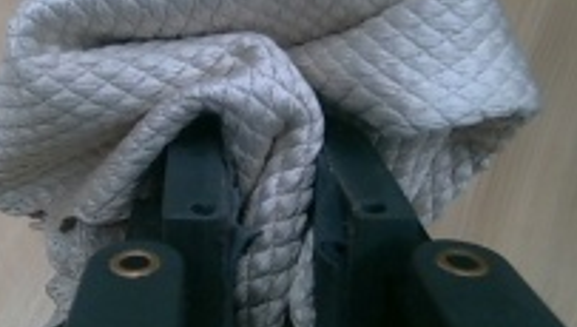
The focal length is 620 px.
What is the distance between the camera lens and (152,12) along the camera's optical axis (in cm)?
8.7

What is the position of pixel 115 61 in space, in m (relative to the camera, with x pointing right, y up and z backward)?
(-0.025, 0.015, -0.087)

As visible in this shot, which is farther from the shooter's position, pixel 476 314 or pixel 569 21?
pixel 569 21

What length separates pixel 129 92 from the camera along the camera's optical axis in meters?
0.087

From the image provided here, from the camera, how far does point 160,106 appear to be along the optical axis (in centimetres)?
8.9

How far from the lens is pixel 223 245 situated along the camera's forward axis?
0.077 metres

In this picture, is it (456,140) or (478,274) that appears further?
(456,140)

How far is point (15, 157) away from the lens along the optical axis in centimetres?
9.1

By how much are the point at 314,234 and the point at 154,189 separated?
0.085 feet

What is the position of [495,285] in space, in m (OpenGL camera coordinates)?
(0.022, -0.013, -0.071)

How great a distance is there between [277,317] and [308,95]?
0.033 metres

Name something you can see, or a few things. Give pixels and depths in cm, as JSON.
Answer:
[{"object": "cloth", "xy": [237, 75], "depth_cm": 8.8}]

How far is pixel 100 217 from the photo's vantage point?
3.77 inches

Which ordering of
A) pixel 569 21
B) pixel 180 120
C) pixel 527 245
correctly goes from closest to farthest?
pixel 180 120
pixel 527 245
pixel 569 21

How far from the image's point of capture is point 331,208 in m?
0.087

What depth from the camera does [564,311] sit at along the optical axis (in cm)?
20.0
